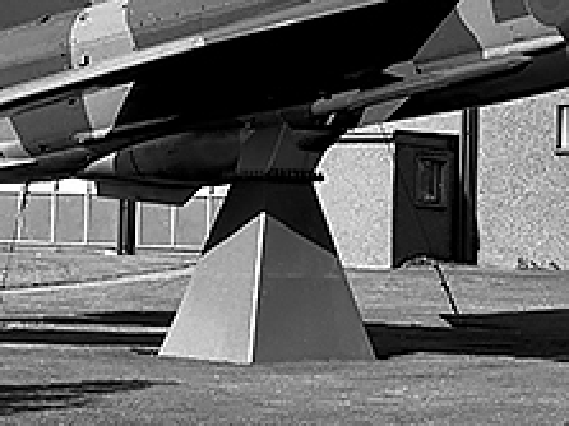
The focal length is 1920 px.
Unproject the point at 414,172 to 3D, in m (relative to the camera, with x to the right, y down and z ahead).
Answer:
(3.52, -1.10, 51.95)

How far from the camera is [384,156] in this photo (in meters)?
51.2

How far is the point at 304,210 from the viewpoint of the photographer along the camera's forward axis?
24.8m

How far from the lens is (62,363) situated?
24.6m

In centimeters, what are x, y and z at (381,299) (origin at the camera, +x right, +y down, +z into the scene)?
(205, 183, 4077)

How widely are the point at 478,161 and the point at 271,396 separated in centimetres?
3459

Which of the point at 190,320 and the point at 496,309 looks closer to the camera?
the point at 190,320

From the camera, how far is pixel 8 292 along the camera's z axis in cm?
4334

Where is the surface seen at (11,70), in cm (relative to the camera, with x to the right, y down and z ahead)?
(-396, -208, 2794)

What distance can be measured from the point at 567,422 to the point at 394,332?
1349 cm

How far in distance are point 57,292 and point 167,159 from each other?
17259mm

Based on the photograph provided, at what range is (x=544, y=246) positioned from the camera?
5301cm

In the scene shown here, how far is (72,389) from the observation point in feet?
69.2

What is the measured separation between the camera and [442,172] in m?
53.9

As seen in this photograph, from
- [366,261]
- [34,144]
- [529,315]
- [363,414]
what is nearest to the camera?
[363,414]

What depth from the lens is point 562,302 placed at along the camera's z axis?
40.1 m

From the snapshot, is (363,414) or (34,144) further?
(34,144)

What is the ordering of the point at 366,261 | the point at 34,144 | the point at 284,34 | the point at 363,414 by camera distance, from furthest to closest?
1. the point at 366,261
2. the point at 34,144
3. the point at 284,34
4. the point at 363,414

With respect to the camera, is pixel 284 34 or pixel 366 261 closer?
pixel 284 34

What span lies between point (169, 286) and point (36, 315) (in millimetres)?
6983

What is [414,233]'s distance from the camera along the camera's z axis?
51771 millimetres

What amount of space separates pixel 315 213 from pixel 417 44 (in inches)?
122

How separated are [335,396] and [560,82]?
16.2ft
